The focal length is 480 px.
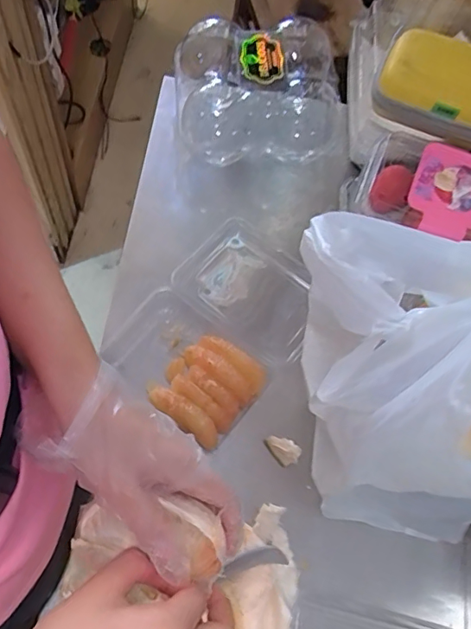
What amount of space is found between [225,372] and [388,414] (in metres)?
0.236

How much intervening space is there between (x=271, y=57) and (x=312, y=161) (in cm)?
12.3

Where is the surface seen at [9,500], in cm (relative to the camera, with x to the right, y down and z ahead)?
(-15.2, 12.5, 29.2)

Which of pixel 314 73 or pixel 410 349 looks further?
pixel 314 73

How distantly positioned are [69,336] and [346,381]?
18.3 cm

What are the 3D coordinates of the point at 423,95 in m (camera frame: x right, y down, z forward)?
(0.182, -0.213, 0.556)

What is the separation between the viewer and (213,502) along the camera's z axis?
1.001ft

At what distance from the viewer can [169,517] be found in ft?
0.954

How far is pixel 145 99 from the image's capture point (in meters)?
1.650

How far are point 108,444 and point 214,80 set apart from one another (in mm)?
484

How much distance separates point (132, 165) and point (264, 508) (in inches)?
53.54

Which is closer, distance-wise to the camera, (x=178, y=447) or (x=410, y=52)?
(x=178, y=447)

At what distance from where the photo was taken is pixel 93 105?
1.504 meters

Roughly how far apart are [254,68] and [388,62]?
5.78 inches

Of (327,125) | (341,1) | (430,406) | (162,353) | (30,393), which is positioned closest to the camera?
(430,406)

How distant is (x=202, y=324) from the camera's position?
0.550m

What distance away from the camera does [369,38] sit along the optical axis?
70.8cm

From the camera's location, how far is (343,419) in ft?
1.149

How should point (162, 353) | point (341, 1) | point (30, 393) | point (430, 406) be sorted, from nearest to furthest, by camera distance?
point (430, 406), point (30, 393), point (162, 353), point (341, 1)

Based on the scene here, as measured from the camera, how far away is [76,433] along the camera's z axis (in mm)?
273

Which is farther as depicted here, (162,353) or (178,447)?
(162,353)

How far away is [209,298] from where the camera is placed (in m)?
0.575

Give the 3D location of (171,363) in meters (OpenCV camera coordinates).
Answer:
(-0.075, 0.059, 0.536)
